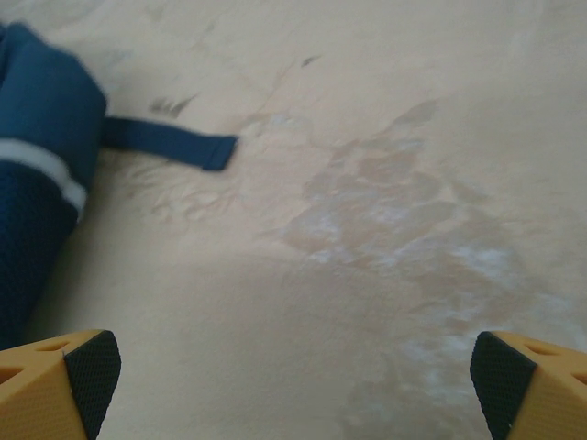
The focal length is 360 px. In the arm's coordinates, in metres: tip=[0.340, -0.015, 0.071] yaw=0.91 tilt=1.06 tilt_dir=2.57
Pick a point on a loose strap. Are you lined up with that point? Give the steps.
Loose strap: pixel (170, 141)
Where the gripper would land, going straight down: (318, 383)
Error right in the picture ≈ -0.087 m
Error up in the picture ≈ 0.140 m
Picture right, in the arm's axes = (cos(yaw), sin(yaw)) = (cos(0.91), sin(0.91)) = (0.614, 0.790)
Picture up, in the arm's axes = (-sin(yaw), cos(yaw)) = (-0.790, 0.614)
Move = error right * picture right + error up * picture up = -0.087 * (0.614, 0.790) + 0.140 * (-0.790, 0.614) = (-0.164, 0.017) m
New position = tip + move = (0.340, -0.015) + (-0.164, 0.017) = (0.176, 0.002) m
Length of the move = sqrt((-0.164)^2 + 0.017^2) = 0.165 m
Lined up (within 0.02 m)? 0.165 >= 0.02, so no
